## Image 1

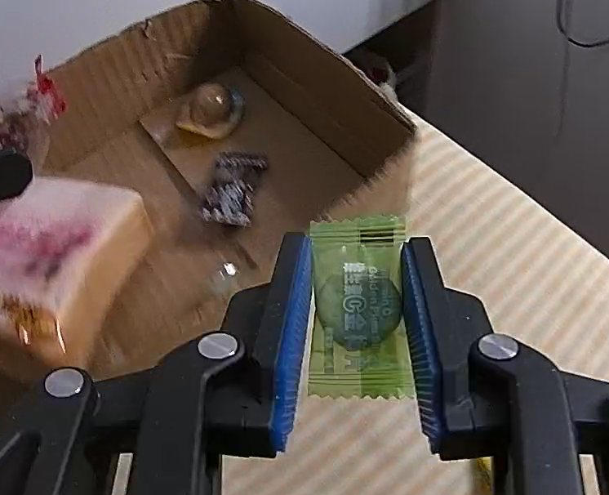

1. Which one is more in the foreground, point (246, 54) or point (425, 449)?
point (425, 449)
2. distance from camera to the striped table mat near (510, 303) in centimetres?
23.3
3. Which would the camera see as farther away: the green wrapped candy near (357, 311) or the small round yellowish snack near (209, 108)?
small round yellowish snack
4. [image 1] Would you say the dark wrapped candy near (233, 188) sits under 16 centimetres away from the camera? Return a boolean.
false
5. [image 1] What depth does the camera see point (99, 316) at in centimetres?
21.8
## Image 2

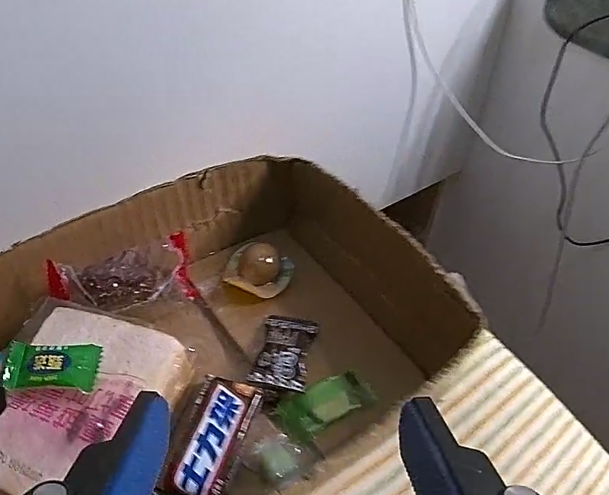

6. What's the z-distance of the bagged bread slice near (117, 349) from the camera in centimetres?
20.3
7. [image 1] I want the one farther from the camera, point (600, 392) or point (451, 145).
point (451, 145)
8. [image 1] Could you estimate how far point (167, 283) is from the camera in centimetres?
24.7
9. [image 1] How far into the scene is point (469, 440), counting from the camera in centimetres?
7.3
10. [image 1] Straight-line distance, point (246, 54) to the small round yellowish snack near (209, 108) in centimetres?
5.6
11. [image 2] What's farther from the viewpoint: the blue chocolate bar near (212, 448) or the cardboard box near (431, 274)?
cardboard box
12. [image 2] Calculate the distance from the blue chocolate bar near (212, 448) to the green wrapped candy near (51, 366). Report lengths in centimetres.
8.1
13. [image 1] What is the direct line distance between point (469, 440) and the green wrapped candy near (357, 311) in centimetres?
5.1
